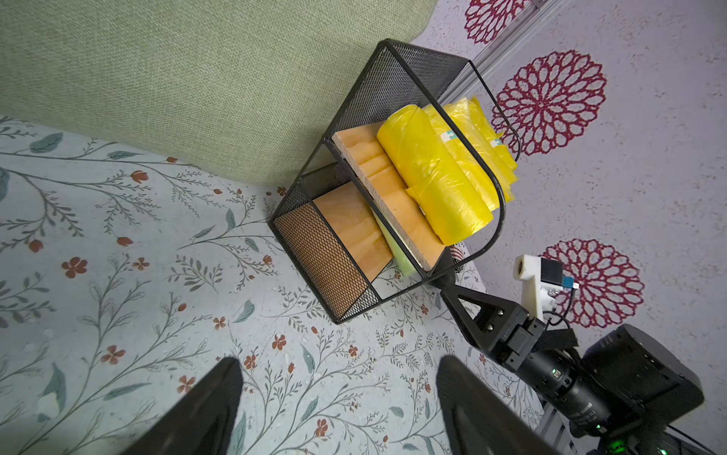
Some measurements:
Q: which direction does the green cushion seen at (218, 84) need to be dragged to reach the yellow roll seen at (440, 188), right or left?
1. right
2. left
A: 1.
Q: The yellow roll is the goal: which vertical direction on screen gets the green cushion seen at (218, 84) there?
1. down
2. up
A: 1.
